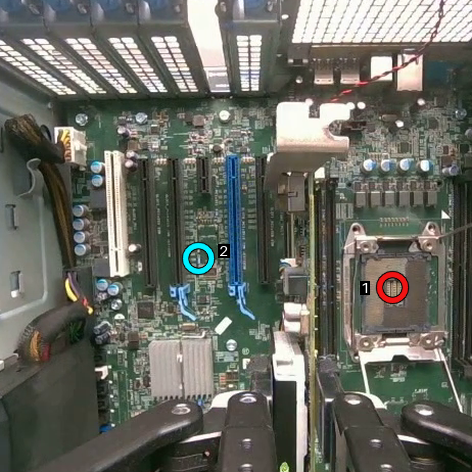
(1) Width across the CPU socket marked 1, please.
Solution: 0.076 meters
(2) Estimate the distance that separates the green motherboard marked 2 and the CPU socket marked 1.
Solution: 0.143 meters
